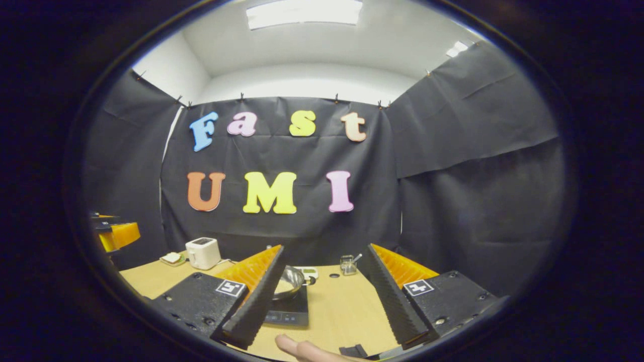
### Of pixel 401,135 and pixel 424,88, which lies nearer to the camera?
pixel 424,88

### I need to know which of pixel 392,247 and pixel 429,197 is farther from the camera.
pixel 392,247

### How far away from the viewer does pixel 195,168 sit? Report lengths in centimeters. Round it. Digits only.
92

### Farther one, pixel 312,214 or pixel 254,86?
pixel 254,86

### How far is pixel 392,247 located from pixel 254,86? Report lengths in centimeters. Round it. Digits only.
225

